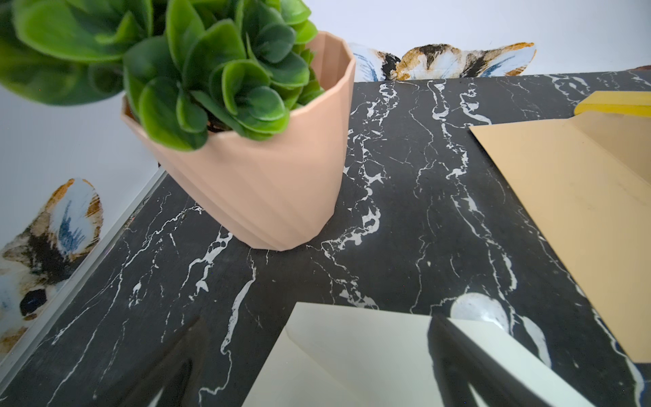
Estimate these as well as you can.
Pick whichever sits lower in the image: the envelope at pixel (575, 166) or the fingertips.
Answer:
the fingertips
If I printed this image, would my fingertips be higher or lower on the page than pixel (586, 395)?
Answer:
higher
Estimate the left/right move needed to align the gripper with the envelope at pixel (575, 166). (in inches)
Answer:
9.6 in to the right
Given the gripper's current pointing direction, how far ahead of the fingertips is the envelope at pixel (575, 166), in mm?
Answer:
142 mm
